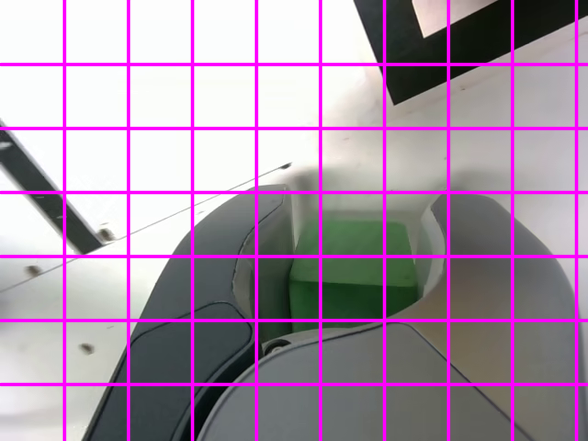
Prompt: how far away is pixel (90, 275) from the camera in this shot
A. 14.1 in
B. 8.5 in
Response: B. 8.5 in

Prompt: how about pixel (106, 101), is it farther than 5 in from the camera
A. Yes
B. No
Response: A. Yes

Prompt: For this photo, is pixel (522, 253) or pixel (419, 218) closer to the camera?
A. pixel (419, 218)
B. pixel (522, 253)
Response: B. pixel (522, 253)

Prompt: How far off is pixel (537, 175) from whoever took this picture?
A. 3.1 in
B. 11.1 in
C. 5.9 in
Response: C. 5.9 in

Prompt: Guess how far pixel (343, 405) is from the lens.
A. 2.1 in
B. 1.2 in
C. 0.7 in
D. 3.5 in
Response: A. 2.1 in

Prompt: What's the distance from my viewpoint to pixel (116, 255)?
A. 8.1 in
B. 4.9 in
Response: A. 8.1 in

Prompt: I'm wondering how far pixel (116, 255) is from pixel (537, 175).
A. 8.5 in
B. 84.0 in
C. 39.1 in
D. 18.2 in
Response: A. 8.5 in

